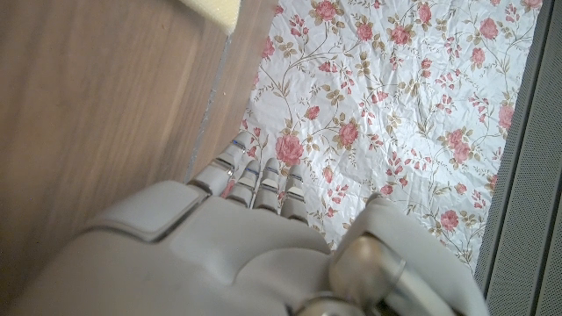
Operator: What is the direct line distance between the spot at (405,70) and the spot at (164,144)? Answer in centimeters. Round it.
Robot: 68
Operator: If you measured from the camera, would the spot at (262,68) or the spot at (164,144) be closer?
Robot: spot at (164,144)
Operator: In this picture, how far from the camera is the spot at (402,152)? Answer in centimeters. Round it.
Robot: 58
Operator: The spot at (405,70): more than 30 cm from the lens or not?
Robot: yep
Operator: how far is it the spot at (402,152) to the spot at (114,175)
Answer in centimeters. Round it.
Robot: 65
